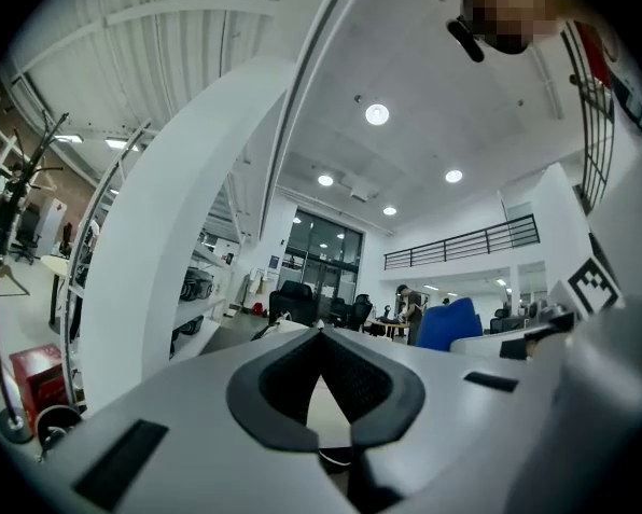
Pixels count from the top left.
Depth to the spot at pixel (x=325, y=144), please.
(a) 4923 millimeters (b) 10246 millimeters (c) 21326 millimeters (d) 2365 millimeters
(a) 4923 millimeters

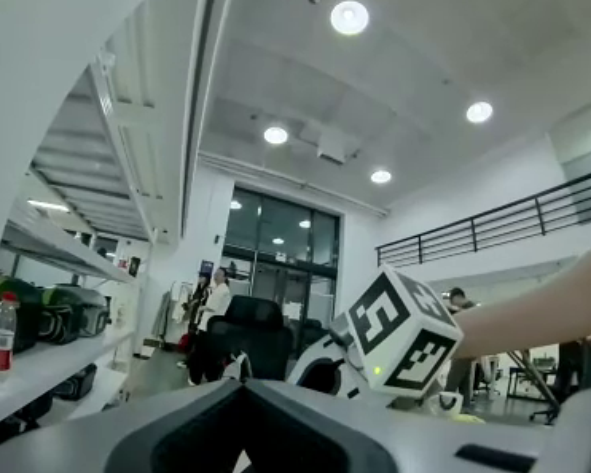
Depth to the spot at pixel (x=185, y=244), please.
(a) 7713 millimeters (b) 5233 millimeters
(b) 5233 millimeters

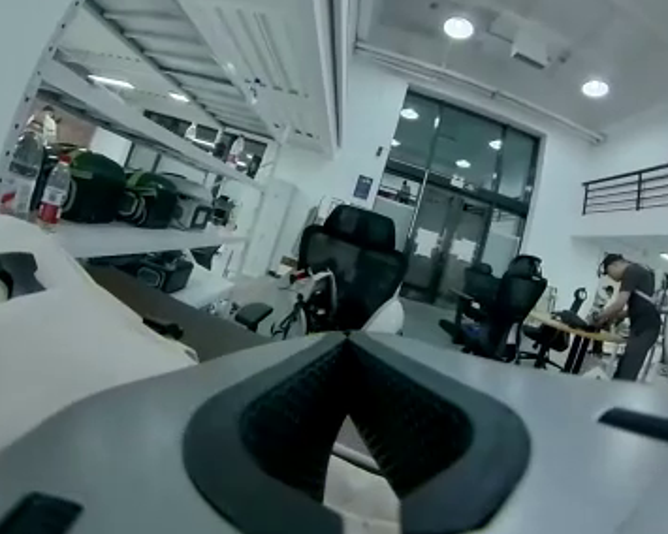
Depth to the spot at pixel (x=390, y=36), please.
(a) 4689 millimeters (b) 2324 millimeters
(a) 4689 millimeters

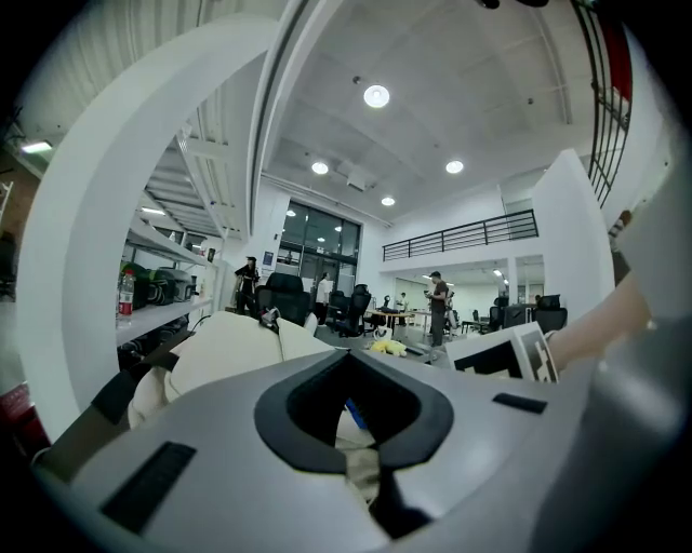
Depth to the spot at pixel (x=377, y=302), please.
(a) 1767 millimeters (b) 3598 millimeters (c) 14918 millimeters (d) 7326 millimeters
(d) 7326 millimeters

